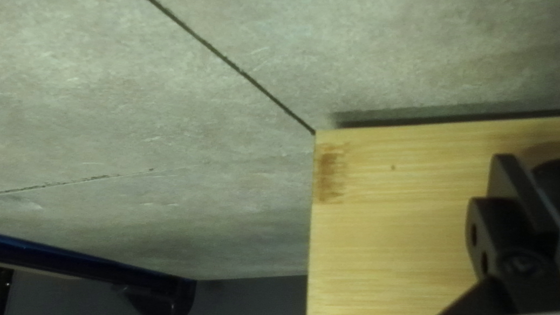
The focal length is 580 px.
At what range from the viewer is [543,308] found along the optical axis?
0.10 meters

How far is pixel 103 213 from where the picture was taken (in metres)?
0.38

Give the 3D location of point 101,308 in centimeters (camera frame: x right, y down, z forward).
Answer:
(-21.5, 18.4, 72.6)

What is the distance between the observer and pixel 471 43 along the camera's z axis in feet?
0.53

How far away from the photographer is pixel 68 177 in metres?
0.31

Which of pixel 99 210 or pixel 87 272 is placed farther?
pixel 87 272

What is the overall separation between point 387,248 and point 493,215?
0.06 metres

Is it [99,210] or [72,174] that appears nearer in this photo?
[72,174]

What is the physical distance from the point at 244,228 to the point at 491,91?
237 millimetres

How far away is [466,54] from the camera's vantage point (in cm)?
16.8

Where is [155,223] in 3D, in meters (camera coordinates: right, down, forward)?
(-0.082, 0.045, 0.397)

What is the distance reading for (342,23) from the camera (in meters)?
0.16

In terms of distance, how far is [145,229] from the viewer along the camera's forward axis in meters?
0.41

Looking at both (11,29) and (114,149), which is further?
(114,149)

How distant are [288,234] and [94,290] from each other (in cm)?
42.0

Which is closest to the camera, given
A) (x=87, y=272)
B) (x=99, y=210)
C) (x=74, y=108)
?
(x=74, y=108)

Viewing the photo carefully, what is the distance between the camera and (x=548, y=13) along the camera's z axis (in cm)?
14.5

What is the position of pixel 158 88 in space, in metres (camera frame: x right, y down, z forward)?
(-0.041, -0.023, 0.204)

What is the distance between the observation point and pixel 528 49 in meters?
0.16

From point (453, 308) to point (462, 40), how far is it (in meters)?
0.09

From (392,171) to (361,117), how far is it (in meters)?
0.03

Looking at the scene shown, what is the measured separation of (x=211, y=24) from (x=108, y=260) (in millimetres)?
412

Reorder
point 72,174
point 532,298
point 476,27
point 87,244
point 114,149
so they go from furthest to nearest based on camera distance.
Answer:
point 87,244
point 72,174
point 114,149
point 476,27
point 532,298
